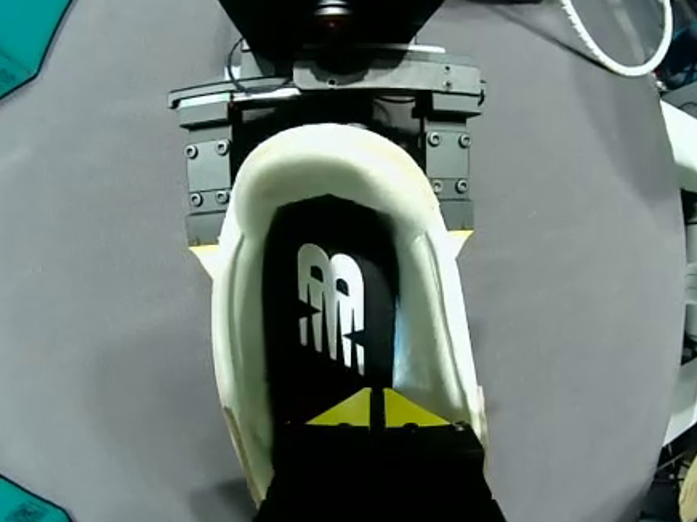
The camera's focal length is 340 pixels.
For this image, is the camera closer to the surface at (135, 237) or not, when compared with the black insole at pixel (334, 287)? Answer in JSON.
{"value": false}
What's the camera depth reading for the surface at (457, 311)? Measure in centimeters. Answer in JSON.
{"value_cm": 9.8}
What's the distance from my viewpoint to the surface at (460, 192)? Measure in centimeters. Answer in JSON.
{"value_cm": 13.9}
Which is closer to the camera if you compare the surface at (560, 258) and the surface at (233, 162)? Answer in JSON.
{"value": "surface at (233, 162)"}
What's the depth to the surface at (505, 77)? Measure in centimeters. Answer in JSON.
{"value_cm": 19.7}
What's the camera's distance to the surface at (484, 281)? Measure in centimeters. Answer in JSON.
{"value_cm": 19.3}
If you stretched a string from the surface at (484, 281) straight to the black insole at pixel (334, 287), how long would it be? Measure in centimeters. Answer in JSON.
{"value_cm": 10.0}
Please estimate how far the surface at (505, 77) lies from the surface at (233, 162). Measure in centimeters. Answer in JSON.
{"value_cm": 19.1}
